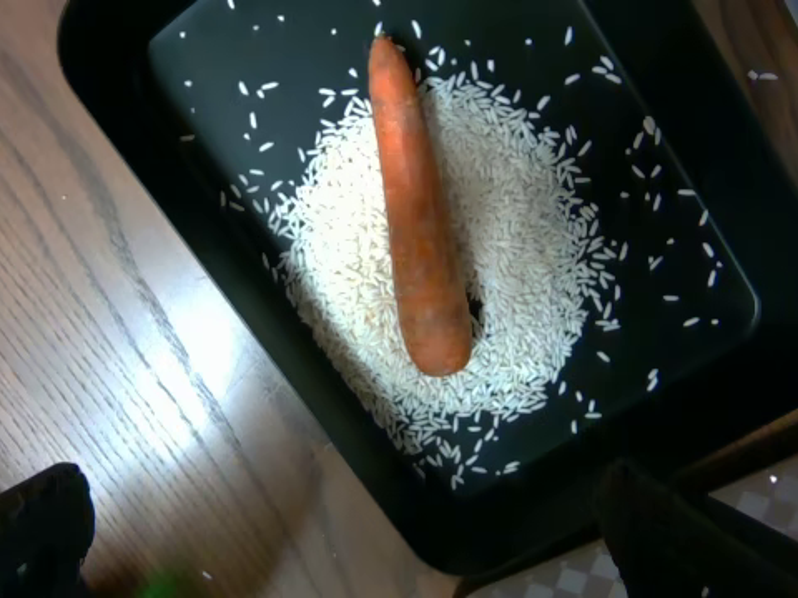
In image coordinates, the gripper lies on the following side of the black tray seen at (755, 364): left.
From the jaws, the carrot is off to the right as seen in the photo.
